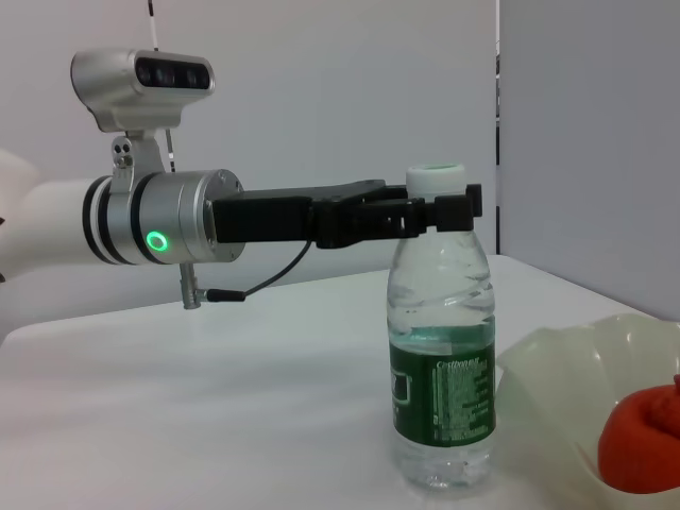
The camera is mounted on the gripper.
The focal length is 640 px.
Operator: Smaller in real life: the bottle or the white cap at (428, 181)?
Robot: The white cap.
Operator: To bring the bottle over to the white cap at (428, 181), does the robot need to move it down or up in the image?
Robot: Up.
